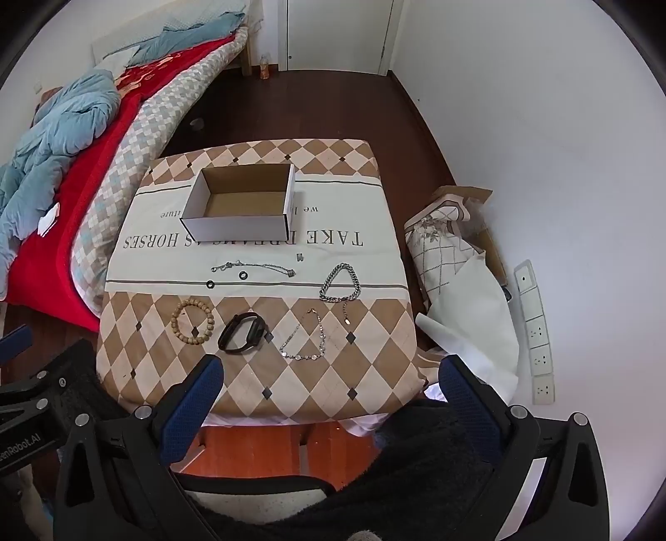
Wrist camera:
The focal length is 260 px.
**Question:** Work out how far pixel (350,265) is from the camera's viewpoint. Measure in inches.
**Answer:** 16.4 inches.

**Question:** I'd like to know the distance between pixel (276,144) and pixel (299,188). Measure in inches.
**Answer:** 6.4 inches.

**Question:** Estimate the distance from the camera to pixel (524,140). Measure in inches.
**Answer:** 21.7 inches.

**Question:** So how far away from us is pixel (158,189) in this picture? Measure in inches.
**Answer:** 18.2 inches.

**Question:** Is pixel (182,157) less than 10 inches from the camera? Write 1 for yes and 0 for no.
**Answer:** 0

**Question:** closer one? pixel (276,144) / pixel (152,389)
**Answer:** Pixel (152,389).

